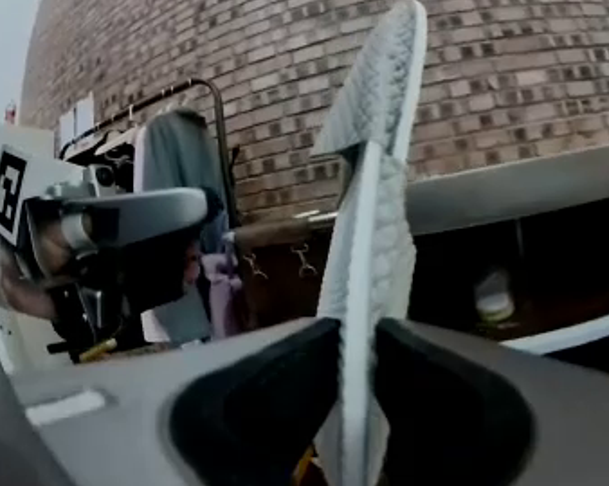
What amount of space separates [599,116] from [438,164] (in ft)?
1.95

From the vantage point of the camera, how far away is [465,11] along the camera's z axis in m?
0.58

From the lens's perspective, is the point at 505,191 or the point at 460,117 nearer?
the point at 505,191

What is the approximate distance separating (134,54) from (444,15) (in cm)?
142.8

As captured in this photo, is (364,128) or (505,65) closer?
(364,128)

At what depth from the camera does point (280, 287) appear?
517mm

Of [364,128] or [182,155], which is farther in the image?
[182,155]

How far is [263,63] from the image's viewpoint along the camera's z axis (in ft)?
2.86

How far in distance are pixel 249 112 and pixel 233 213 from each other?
16.46 inches

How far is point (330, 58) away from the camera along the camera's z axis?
0.78 m

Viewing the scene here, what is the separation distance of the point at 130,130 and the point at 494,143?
118.0 centimetres

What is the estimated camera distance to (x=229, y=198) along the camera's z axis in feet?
2.49

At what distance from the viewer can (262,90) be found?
0.89 m

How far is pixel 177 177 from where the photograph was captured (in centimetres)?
66.6

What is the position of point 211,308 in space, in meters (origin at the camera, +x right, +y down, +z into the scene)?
(-0.228, 0.163, 0.684)

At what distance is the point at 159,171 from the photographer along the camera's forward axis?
592 millimetres

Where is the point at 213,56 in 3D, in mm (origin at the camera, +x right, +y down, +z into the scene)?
(-398, -722, 942)

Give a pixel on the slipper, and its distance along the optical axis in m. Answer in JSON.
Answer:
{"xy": [375, 177], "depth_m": 0.105}
